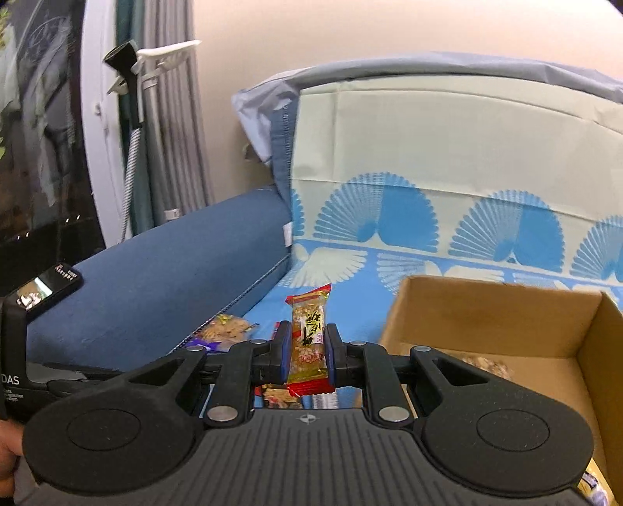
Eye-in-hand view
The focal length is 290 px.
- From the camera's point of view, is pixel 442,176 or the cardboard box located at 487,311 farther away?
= pixel 442,176
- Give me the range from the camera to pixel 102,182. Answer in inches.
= 33.6
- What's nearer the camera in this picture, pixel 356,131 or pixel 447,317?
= pixel 447,317
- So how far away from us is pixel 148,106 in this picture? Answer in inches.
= 25.0
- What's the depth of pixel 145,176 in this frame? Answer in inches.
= 29.6
